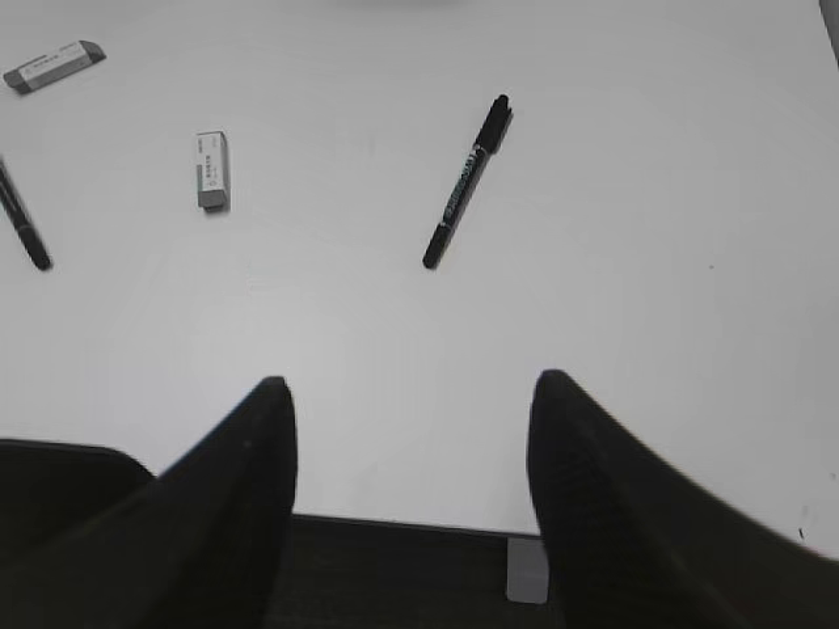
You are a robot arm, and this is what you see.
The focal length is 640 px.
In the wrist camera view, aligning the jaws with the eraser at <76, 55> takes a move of 22.1 centimetres to the left and 3.6 centimetres up.
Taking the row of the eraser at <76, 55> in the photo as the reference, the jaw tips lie below it.
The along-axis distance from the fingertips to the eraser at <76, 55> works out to 36.9 centimetres.
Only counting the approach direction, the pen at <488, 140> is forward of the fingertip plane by 30.7 centimetres.
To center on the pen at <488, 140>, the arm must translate right.
